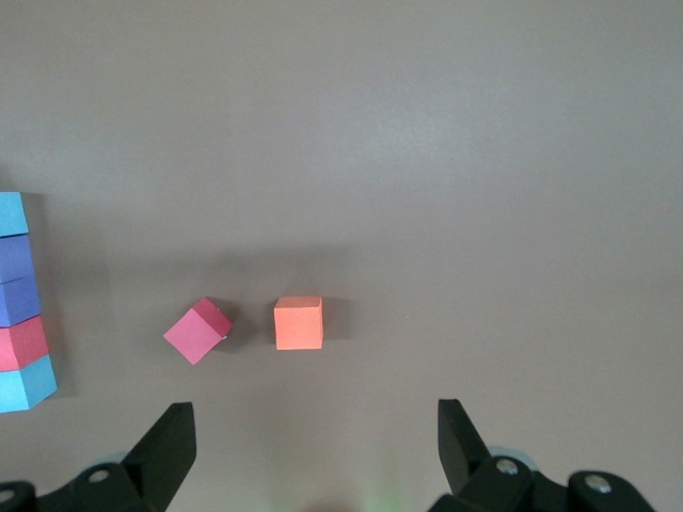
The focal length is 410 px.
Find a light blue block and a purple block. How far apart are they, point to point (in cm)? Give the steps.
Light blue block: at (13, 218), depth ≈ 57.0 cm
Purple block: at (15, 248), depth ≈ 57.6 cm
Offset in the image plane ≈ 4.2 cm
Depth offset = 57.6 - 57.0 = 0.6 cm
Straight-line distance = sqrt(offset in the image plane^2 + depth offset^2) = sqrt(4.2^2 + 0.6^2) = 4.2 cm
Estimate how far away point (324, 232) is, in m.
0.60
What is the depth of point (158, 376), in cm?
63.7
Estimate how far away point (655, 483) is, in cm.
67.1
